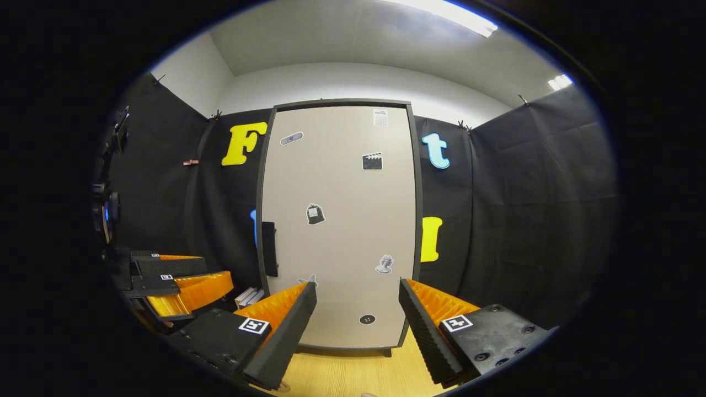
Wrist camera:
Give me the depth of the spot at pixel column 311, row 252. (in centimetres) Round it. Approximately 37 centimeters
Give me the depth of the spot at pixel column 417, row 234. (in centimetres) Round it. Approximately 36 centimeters
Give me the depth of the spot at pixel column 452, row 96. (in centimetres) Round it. Approximately 115 centimeters
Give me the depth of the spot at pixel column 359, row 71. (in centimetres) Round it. Approximately 109 centimeters
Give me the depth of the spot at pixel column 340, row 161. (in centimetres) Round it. Approximately 38 centimeters
